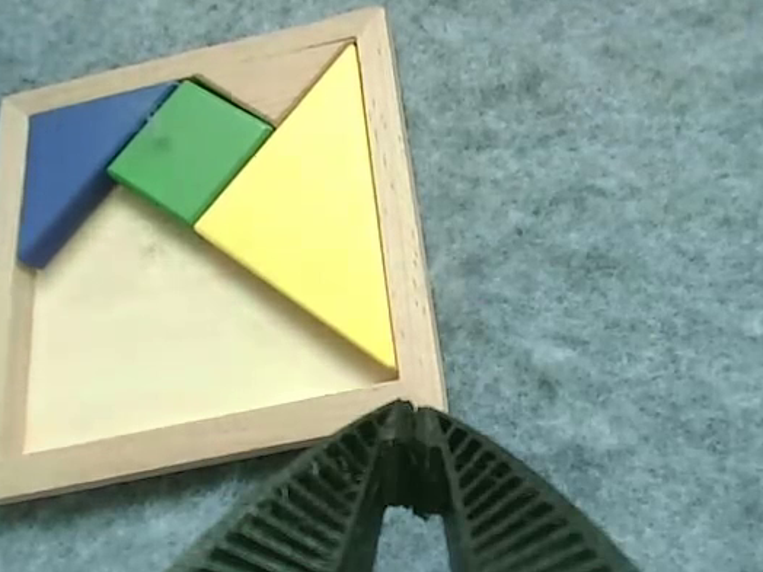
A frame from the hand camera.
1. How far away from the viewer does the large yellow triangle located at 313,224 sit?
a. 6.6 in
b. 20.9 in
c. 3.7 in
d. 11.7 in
a
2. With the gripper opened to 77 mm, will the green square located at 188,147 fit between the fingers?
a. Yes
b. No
a
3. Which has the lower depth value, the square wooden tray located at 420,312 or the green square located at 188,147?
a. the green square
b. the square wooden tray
b
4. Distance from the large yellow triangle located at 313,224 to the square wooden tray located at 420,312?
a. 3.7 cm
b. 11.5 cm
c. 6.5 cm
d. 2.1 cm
a
